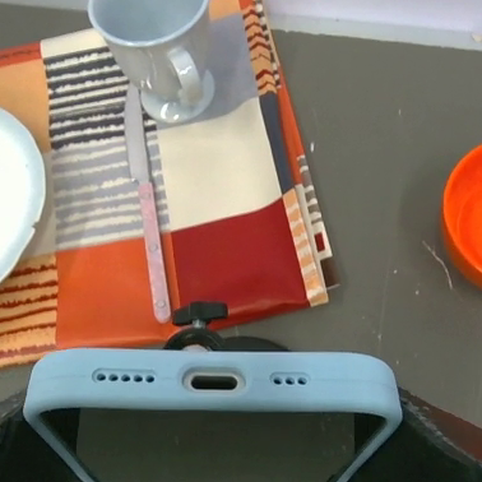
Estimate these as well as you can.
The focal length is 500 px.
(1) Check whether the phone sits less than 0.6 in away from the jaw tips.
A. Yes B. No
Solution: B
